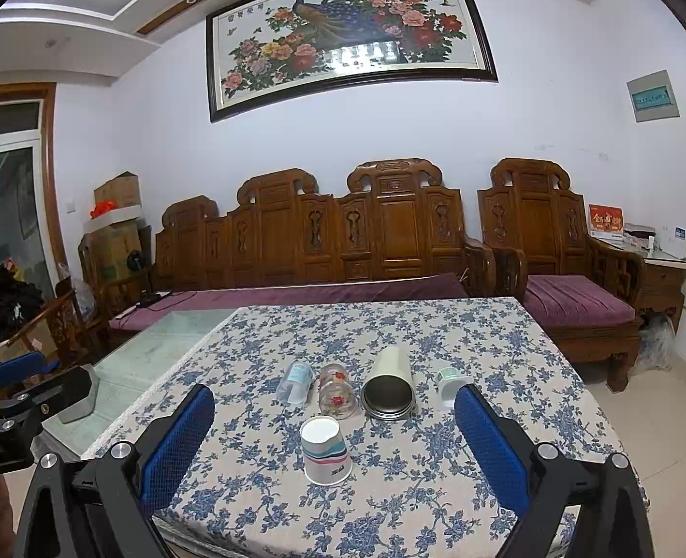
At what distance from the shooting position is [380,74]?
1.421 m

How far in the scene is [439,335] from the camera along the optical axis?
0.724 meters

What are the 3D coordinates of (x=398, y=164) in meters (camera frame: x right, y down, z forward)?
(0.305, -0.632, 1.536)

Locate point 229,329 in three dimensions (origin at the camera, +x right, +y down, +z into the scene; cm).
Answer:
(-35.9, 15.7, 88.8)

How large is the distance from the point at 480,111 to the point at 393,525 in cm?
182.1

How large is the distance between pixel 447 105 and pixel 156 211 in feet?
7.054

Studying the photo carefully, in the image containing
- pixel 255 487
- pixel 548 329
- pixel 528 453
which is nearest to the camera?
pixel 528 453

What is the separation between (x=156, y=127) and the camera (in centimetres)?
176.8

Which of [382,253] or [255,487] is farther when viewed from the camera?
[382,253]

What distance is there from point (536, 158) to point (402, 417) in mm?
1654

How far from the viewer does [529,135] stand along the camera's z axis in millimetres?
1330

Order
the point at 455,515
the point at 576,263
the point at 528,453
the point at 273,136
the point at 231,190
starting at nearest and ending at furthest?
the point at 528,453, the point at 455,515, the point at 576,263, the point at 273,136, the point at 231,190

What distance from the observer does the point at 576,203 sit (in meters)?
1.303

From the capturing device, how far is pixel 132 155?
1.876 meters

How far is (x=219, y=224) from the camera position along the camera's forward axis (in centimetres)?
182.2

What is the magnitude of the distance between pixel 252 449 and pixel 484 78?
1945 millimetres

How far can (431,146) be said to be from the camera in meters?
1.493

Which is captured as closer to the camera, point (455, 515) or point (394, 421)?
point (455, 515)

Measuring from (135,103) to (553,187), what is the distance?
3127 mm

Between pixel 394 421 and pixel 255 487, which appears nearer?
pixel 255 487

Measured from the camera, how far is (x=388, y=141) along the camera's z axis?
5.037 ft

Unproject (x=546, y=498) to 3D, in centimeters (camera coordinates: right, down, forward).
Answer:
(5.1, 5.2, 4.5)

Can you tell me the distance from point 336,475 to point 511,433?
0.349m
